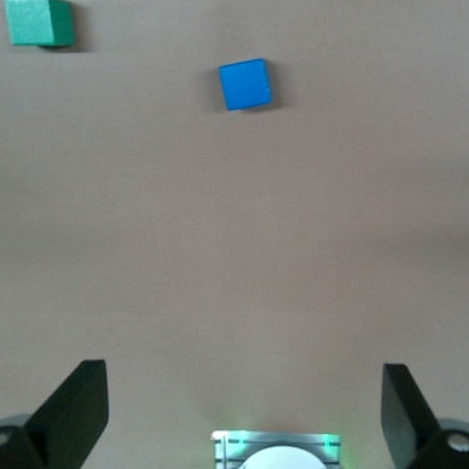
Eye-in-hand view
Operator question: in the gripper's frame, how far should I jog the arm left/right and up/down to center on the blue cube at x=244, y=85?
1 in left, then 6 in up.
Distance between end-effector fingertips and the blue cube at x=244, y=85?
16 in.
